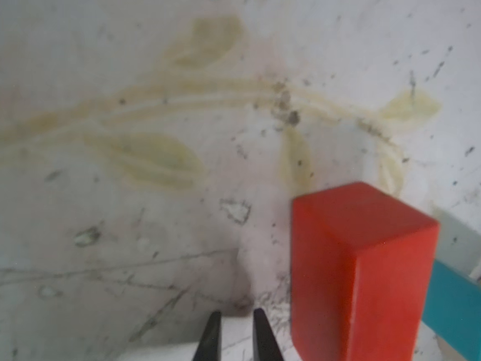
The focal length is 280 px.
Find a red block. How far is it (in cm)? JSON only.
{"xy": [361, 239], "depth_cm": 7.1}
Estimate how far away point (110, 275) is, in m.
0.078
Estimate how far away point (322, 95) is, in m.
0.084
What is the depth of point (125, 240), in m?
0.076
